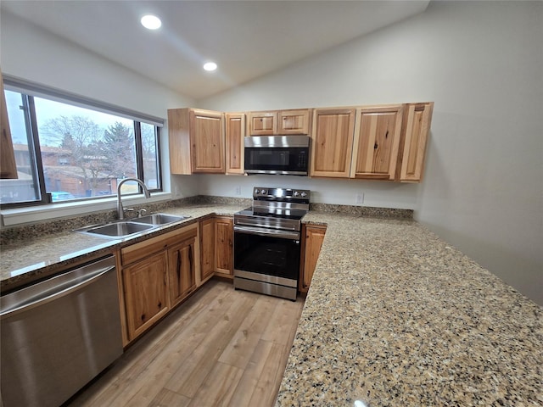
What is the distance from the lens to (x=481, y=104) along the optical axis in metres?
2.08

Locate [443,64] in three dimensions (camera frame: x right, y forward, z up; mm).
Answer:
(1677, 2145, 1362)

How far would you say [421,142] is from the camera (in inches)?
81.3

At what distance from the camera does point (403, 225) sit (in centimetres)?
215

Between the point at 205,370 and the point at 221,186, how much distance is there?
2158mm

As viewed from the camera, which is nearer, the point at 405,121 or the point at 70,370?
the point at 70,370

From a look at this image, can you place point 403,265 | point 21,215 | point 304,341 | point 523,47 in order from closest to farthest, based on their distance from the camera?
point 304,341, point 403,265, point 21,215, point 523,47

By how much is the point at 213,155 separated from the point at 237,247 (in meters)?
1.15

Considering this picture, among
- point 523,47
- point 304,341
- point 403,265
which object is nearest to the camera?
point 304,341

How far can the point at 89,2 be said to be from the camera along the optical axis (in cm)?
138

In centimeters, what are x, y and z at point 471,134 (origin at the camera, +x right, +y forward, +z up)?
(195, 214, 67)

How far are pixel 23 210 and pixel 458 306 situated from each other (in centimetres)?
256

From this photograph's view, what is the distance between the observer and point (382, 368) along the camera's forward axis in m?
0.55

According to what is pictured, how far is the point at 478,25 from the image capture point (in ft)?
6.60

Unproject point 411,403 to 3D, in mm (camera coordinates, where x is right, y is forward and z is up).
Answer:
(300, 469, -427)

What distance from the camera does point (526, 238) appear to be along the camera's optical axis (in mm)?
2107

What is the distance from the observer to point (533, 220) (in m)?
2.07

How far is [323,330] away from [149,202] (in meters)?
2.38

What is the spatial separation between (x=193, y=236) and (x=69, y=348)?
1203 millimetres

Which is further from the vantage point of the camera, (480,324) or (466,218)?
(466,218)

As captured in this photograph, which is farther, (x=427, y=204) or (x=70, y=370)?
(x=427, y=204)

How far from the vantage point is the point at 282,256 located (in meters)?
2.37

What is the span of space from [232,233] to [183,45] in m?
1.88
